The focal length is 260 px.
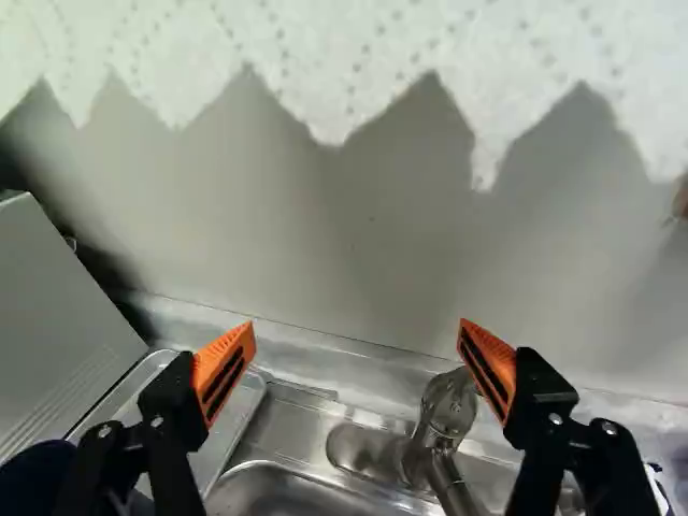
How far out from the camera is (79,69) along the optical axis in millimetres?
246

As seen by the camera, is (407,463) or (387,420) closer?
(407,463)

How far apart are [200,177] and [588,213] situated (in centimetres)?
38.0

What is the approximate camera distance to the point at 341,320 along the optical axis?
373mm

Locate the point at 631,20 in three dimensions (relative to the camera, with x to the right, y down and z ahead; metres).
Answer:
(0.168, -0.149, 0.141)

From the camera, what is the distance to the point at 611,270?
0.232 meters

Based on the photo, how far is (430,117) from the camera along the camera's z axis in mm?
199

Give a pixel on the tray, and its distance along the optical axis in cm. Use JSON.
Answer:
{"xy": [239, 414], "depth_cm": 38.7}

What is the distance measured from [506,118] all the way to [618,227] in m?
0.135

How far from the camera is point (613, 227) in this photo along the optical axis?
0.211 meters

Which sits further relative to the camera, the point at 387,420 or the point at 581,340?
the point at 387,420

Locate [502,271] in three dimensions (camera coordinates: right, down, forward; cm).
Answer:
(15.2, 0.4, 26.0)

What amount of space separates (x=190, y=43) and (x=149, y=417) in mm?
277

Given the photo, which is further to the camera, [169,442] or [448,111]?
[448,111]

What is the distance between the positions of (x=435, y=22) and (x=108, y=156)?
379mm

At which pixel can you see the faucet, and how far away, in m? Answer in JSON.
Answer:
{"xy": [443, 414], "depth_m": 0.224}

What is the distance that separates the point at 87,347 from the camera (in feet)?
1.175

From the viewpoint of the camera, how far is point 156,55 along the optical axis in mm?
222

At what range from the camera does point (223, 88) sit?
225 millimetres
